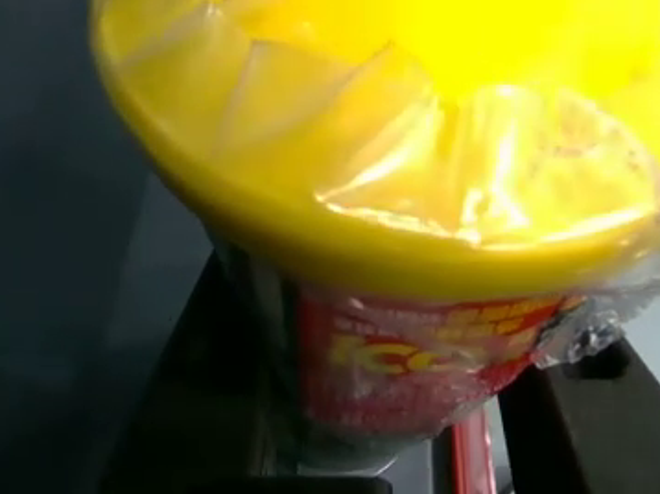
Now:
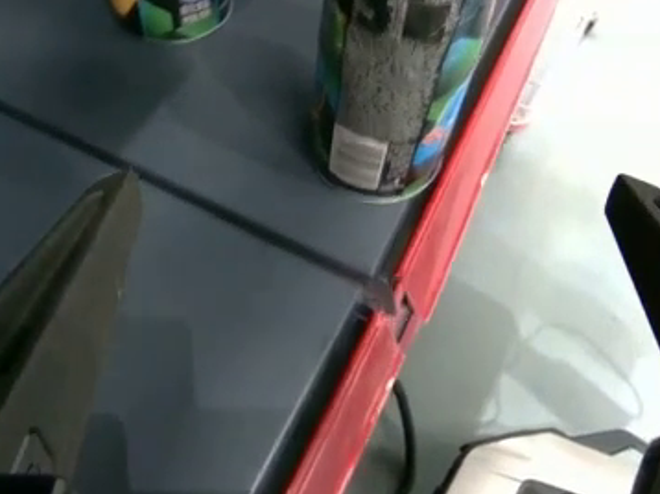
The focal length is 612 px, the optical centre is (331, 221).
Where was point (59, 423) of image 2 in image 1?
on the gripper
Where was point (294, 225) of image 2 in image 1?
out of view
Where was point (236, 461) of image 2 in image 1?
out of view
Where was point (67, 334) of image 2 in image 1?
on the gripper
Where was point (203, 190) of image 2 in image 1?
out of view
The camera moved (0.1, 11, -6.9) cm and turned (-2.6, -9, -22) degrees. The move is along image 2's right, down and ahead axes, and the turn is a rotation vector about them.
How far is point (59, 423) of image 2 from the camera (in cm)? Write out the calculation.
Match in image 1: it moves with the camera, so can't triangulate
Depth ≈ 8.7 cm
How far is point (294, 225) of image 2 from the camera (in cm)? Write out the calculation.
Match in image 1: out of view, so can't triangulate
Depth ≈ 28.1 cm
